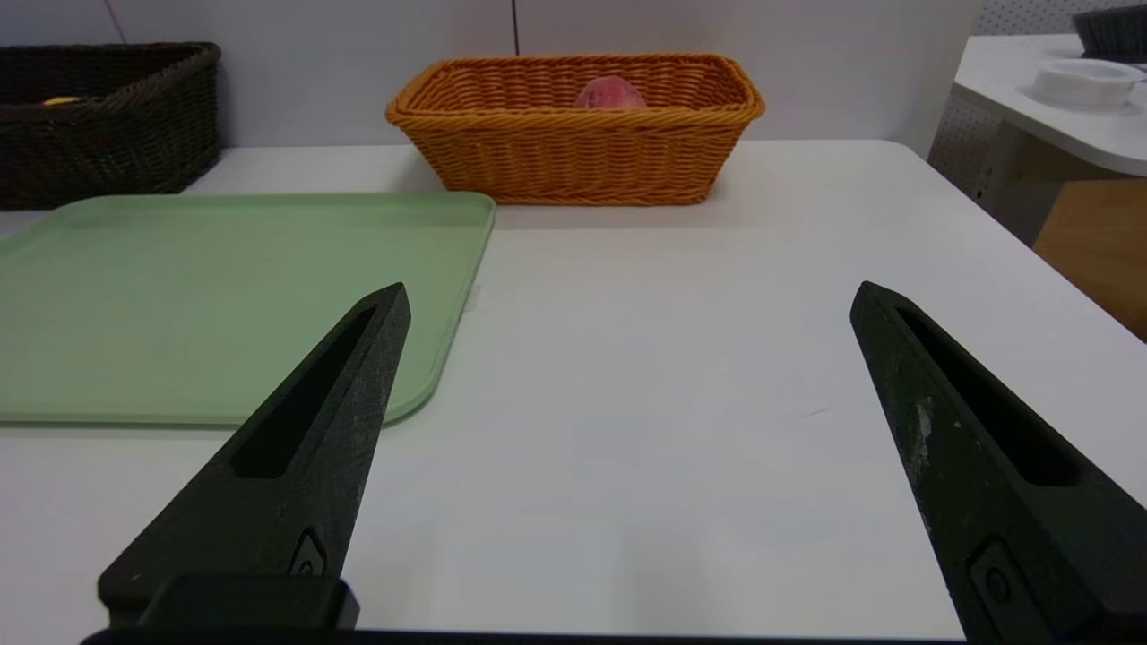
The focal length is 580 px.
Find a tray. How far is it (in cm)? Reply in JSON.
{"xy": [178, 296], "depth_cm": 39.5}
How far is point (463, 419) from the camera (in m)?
0.299
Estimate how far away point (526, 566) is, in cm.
23.2
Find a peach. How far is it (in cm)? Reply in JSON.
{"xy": [609, 93], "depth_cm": 49.8}
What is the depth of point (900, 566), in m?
0.227
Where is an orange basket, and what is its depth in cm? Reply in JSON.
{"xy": [573, 151], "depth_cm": 44.8}
